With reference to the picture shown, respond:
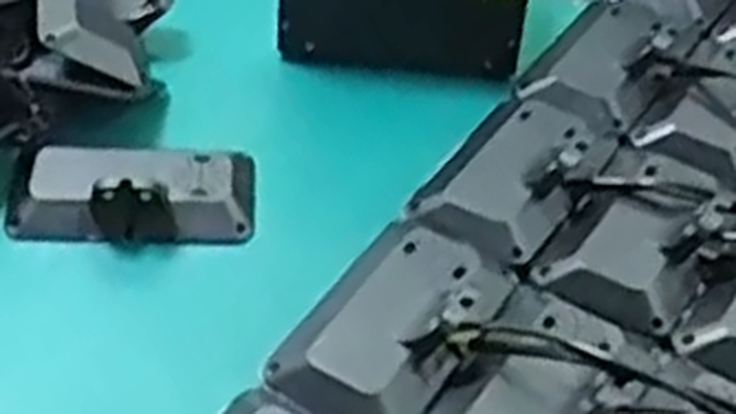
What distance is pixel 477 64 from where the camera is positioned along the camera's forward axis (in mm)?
974

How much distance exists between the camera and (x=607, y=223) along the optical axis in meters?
0.820

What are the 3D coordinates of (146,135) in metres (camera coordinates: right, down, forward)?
(-0.159, -0.051, 0.918)

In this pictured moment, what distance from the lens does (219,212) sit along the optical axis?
0.822 metres

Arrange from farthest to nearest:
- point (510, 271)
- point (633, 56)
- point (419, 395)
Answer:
point (633, 56) → point (510, 271) → point (419, 395)

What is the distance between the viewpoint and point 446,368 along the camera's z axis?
0.740 m

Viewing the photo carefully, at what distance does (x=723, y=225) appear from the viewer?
2.653ft

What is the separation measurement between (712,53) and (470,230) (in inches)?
10.96

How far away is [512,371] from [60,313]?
0.270 metres

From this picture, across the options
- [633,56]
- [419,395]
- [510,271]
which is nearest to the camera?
[419,395]

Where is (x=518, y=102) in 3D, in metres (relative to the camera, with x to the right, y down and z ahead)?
(0.109, -0.076, 0.933)

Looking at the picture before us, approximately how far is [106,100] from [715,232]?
42.2 centimetres

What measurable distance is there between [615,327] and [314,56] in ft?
1.092

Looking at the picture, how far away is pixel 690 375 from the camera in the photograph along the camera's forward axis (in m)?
0.738

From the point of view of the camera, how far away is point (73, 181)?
0.827 meters

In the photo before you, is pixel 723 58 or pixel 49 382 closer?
pixel 49 382

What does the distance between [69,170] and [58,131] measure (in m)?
0.078

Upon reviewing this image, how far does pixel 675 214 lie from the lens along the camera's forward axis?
813mm

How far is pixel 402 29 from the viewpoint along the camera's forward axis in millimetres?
952

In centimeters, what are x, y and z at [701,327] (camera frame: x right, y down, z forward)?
(19.8, 7.0, 77.8)

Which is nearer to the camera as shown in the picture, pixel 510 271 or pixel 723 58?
pixel 510 271

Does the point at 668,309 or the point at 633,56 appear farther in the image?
the point at 633,56

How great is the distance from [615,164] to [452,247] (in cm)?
17.9
